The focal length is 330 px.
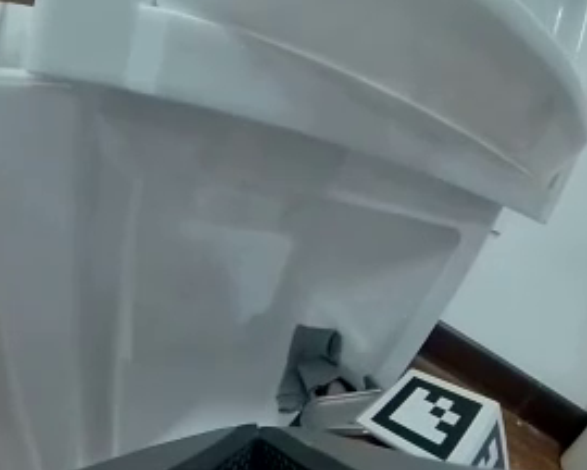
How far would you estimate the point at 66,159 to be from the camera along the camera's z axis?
0.089 meters

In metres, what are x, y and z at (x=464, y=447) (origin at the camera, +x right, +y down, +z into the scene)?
(0.097, 0.114, 0.151)

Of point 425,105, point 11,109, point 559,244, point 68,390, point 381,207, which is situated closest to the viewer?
point 11,109

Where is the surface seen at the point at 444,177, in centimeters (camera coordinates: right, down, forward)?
(6.3, -2.4, 13.2)

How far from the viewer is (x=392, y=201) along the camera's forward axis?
0.603 feet

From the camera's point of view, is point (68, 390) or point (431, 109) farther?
point (68, 390)

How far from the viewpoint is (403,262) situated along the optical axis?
0.894 feet

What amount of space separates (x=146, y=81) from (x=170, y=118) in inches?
1.68

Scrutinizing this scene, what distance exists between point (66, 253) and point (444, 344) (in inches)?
31.05

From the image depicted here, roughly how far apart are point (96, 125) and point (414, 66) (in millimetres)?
101

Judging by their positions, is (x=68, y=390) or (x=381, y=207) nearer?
(x=68, y=390)

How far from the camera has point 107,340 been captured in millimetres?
150

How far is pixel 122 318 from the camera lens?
15.4cm

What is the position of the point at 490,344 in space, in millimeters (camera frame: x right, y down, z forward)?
(448, 240, 666)

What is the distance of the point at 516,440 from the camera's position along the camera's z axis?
1.822 ft

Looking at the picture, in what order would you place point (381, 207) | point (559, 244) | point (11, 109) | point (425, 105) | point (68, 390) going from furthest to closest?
point (559, 244), point (381, 207), point (68, 390), point (425, 105), point (11, 109)

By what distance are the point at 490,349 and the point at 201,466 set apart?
782mm

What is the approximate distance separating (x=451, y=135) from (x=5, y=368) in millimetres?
198

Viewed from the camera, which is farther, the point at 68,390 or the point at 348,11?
the point at 68,390

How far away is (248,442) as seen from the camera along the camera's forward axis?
0.286 feet

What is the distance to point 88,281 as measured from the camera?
0.406 feet

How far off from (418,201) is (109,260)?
0.559 ft

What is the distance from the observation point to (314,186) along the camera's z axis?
0.159m
